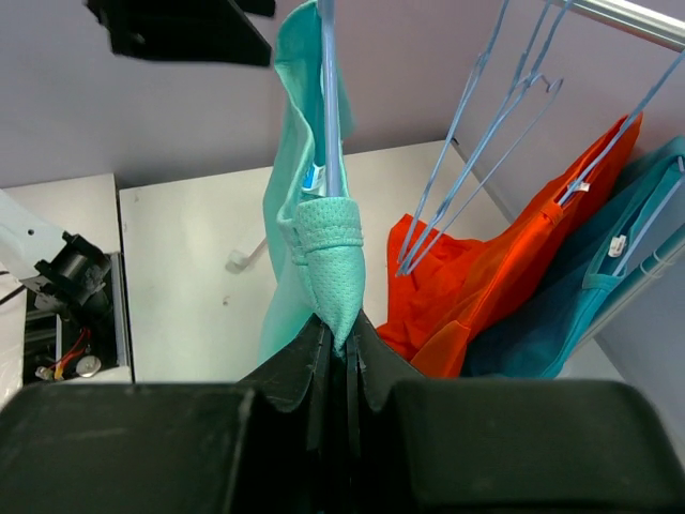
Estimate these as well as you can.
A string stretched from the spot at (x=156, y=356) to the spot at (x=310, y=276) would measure 55.7 cm.
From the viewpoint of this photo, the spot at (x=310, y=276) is 11.8 cm away.
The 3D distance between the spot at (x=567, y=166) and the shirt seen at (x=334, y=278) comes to 73.2 cm.
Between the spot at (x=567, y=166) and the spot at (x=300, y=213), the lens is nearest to the spot at (x=300, y=213).
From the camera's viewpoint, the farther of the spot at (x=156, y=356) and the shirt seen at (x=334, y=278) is the spot at (x=156, y=356).
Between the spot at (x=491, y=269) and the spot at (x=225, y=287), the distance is 42.7 cm.
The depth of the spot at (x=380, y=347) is 10.1 cm.
